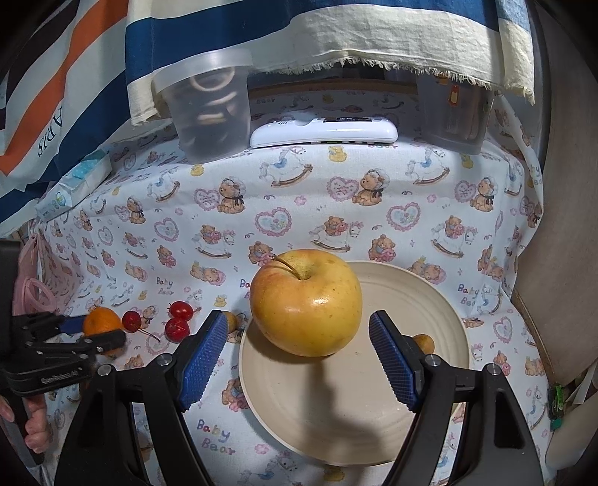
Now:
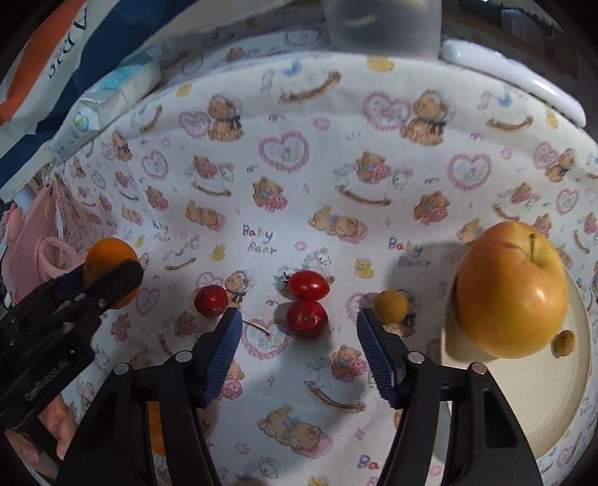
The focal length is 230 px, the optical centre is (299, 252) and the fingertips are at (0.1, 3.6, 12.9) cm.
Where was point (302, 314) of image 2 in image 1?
[174, 327]
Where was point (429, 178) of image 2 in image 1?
[247, 234]
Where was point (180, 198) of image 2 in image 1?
[121, 258]
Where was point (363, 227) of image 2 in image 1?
[222, 273]
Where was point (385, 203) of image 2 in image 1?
[228, 255]
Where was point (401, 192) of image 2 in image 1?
[233, 246]
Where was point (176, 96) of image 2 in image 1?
[112, 194]
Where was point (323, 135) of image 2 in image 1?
[181, 218]
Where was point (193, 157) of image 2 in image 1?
[124, 233]
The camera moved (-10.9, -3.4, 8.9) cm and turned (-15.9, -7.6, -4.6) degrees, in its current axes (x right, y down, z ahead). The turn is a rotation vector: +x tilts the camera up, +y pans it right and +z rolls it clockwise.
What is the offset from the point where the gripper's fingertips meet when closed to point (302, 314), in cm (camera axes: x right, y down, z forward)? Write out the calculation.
Same point in image 1: (174, 327)
Lens distortion: too large to triangulate
Depth ≈ 14.3 cm
Right of the camera = (x - centre x) · depth / focal length = (302 - 299) · 14.3 / 230 = 0.2 cm
Down from the camera = (y - centre y) · depth / focal length = (314 - 252) · 14.3 / 230 = 3.9 cm
From the fingertips = (right, down, depth) - fingertips = (0.2, 3.9, 14.3) - (0.1, 3.6, 12.9) = (0.1, 0.3, 1.4) cm
Between the fingers? maybe
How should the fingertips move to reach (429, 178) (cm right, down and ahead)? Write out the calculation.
Same point in image 1: (247, 234)
Lens distortion: too large to triangulate
Depth ≈ 13.5 cm
Right of the camera ≈ 9.1 cm
Down from the camera ≈ -5.1 cm
From the fingertips = (right, down, depth) - fingertips = (9.1, -5.1, 13.5) - (0.1, 3.6, 12.9) = (9.0, -8.7, 0.6) cm
Between the fingers? no
